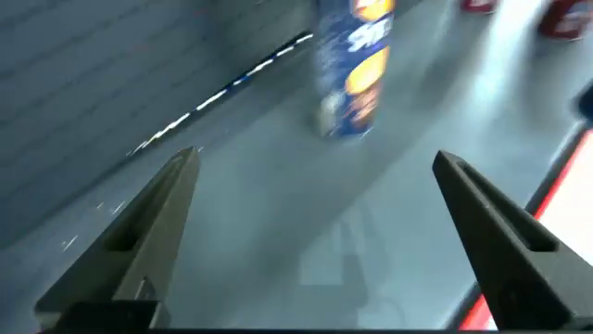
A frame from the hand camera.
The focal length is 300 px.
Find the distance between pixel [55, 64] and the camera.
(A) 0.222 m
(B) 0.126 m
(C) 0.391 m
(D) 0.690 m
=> A
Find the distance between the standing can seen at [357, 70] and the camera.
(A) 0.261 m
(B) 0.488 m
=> A
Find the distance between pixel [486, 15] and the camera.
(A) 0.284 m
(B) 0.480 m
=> B
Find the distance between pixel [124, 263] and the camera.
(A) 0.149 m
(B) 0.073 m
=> B
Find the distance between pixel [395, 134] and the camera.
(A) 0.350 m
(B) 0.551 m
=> A
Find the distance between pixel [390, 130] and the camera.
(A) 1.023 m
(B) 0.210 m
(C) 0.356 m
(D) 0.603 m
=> C
